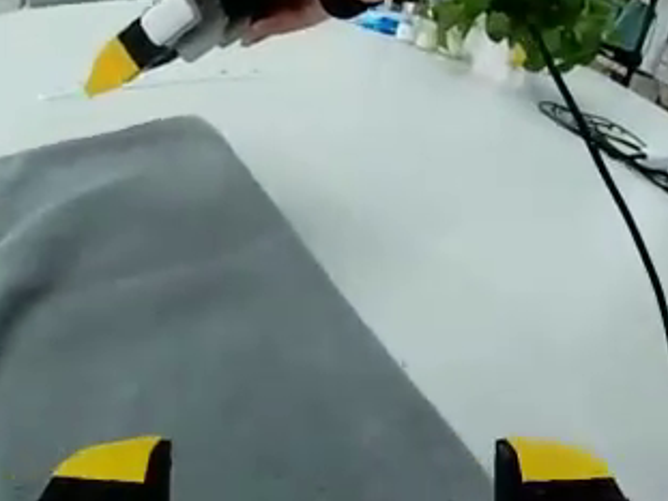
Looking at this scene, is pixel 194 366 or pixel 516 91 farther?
pixel 516 91

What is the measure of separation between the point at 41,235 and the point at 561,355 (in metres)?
0.324

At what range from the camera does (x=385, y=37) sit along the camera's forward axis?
894 mm

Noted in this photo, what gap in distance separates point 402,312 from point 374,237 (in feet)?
0.225

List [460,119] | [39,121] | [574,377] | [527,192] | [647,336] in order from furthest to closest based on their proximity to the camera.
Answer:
[460,119] > [527,192] > [39,121] > [647,336] > [574,377]

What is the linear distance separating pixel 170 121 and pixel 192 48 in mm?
117

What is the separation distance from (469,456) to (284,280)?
0.443 ft

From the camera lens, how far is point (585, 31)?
0.627 m

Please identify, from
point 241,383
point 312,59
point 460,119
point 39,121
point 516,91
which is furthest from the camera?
point 516,91

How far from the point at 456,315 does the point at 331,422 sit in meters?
0.108

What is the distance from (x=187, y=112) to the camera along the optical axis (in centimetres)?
40.6

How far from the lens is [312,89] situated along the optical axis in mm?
524

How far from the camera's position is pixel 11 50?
1.648ft

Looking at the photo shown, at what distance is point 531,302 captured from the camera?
28.3cm

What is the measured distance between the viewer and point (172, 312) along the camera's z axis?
0.218 m

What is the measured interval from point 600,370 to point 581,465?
0.190 metres

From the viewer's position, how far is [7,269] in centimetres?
20.9

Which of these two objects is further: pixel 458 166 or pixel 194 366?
pixel 458 166

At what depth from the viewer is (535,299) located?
28.5 centimetres

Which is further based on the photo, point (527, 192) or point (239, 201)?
point (527, 192)

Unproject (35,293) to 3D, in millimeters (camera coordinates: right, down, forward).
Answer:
(-158, 24, 203)

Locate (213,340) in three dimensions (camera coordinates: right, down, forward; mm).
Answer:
(-58, 43, 210)

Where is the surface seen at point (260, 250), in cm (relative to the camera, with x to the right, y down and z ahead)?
(-4.4, 0.0, 27.0)
